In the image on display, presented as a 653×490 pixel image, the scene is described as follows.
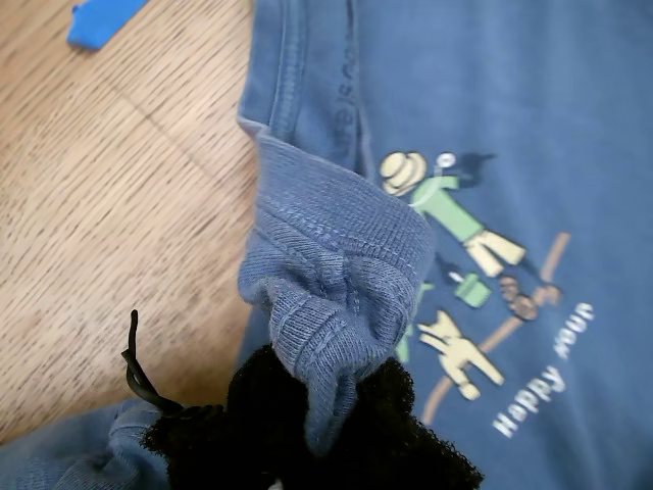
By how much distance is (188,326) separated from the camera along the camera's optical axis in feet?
0.511

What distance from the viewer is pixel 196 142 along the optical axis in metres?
0.159

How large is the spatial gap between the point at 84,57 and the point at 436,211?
0.174 meters

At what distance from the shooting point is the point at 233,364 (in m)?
0.156

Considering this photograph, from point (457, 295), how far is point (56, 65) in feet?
0.682

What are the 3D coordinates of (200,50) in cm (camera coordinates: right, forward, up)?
(-5.8, 15.9, 8.7)

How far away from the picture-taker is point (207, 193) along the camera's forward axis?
0.520 ft

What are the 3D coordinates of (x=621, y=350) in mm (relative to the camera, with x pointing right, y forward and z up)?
(140, 167, -51)

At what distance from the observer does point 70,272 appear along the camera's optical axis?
0.499ft

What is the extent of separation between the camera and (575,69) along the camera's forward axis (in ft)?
0.573

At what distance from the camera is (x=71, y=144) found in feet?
0.505

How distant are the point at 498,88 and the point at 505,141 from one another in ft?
0.089

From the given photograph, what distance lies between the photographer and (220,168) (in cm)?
15.9

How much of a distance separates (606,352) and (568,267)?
43 millimetres

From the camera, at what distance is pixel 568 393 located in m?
0.162

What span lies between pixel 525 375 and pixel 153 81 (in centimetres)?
21.6

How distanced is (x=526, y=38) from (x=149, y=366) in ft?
0.783

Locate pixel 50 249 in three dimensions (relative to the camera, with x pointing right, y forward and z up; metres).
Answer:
(-0.120, 0.152, -0.003)
